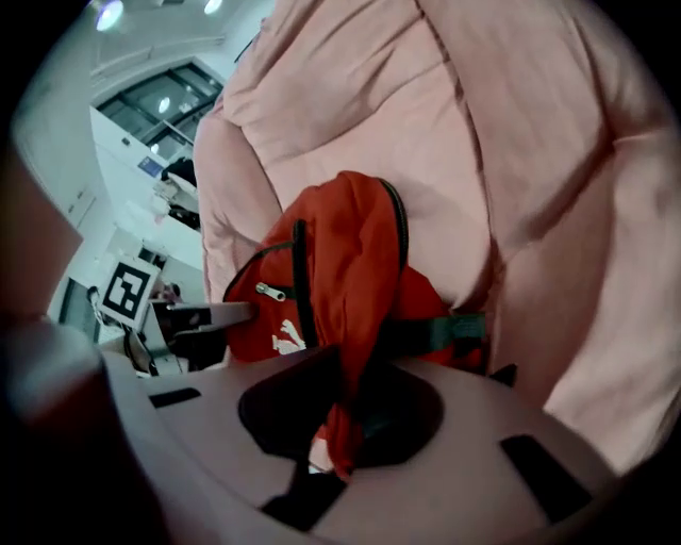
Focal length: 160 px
The spot at (475, 205) or the spot at (319, 130): which one is farther away from the camera? Answer in JSON. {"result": "spot at (319, 130)"}
The spot at (429, 225) is it farther from camera than the spot at (293, 171)? Answer in JSON. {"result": false}
Which is farther away in this picture, the spot at (263, 129) or the spot at (220, 315)? Answer in JSON. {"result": "spot at (263, 129)"}
How far off is the spot at (485, 267) from whoever took this picture? (in mm) No need to be exact. Answer in JSON. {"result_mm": 133}
How far is it from the spot at (319, 130) over to the spot at (220, 315)? (in mm) No need to be exact. Answer in JSON. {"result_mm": 274}
